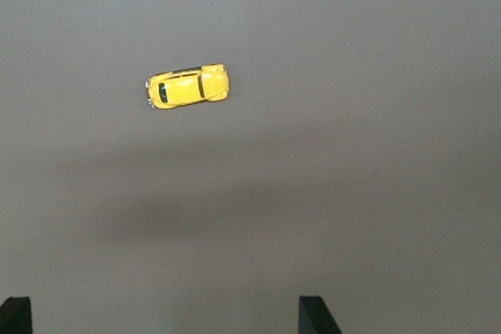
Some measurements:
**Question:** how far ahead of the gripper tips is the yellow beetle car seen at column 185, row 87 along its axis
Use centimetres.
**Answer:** About 42.4cm

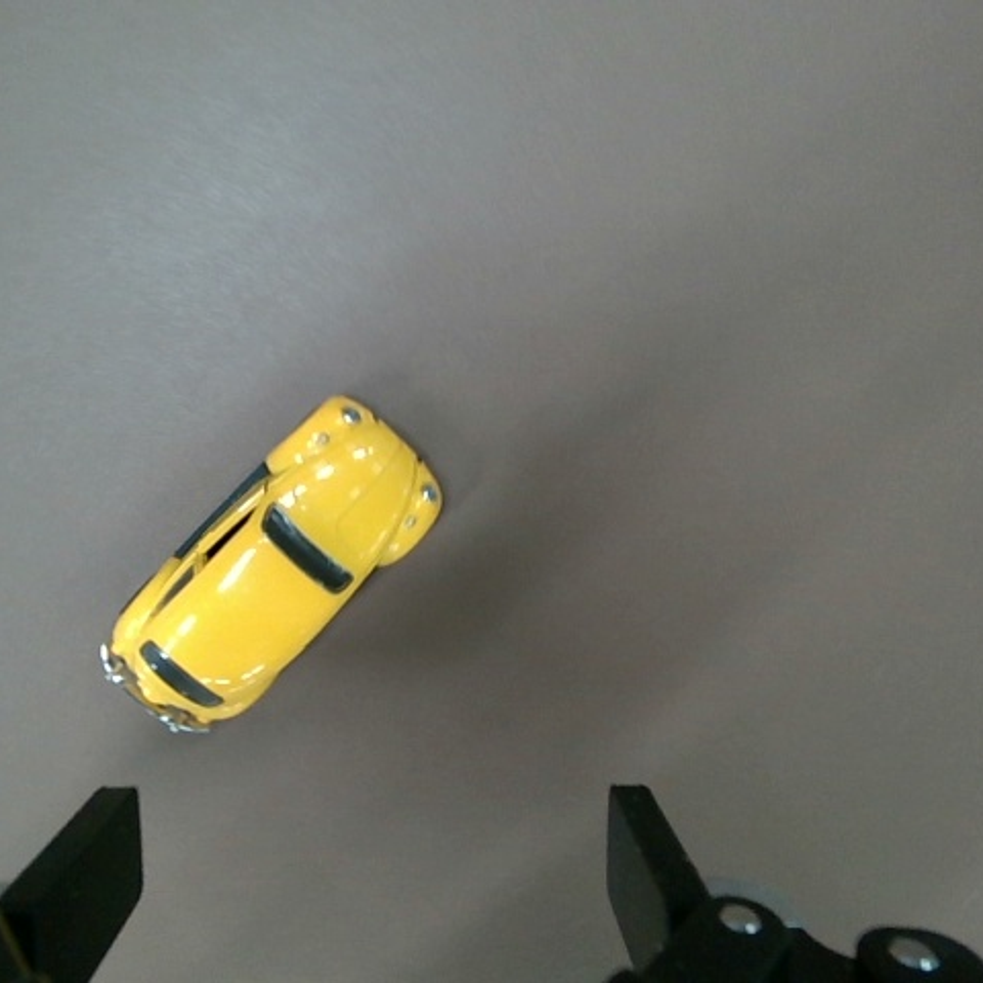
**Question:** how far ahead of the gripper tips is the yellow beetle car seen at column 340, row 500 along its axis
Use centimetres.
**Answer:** About 5.3cm

